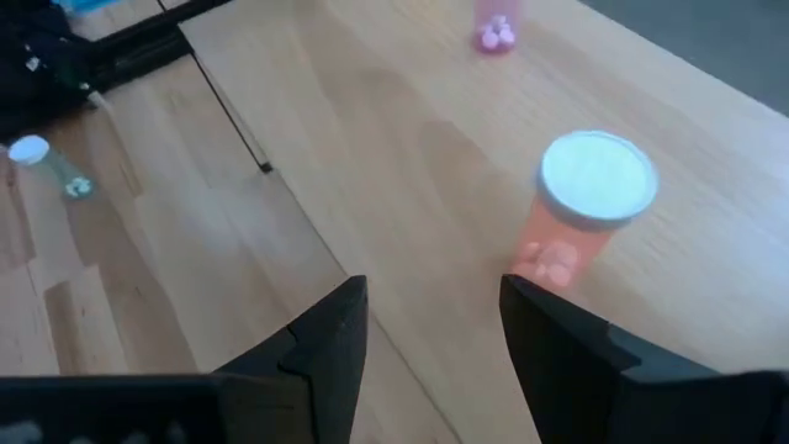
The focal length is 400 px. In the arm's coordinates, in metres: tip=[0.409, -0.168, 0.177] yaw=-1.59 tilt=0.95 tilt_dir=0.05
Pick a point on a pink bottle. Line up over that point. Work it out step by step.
Pink bottle: pixel (580, 210)
Spot straight below the gripper: (443, 332)
Gap right in the image ~ 0.033 m
Gap up in the image ~ 0.008 m
Image right, in the arm's axes = (cos(yaw), sin(yaw)) = (cos(-1.59), sin(-1.59)) = (-0.019, -1.000)
Image up, in the arm's axes = (-sin(yaw), cos(yaw)) = (1.000, -0.019)
Move = gap right * image right + gap up * image up = 0.033 * (-0.019, -1.000) + 0.008 * (1.000, -0.019) = (0.007, -0.033) m
Goal = tip + move = (0.409, -0.168) + (0.007, -0.033) = (0.416, -0.201) m
Distance to move = sqrt(0.007**2 + (-0.033)**2) = 0.034 m
Lined up already (within 0.02 m)? 0.034 >= 0.02, so no
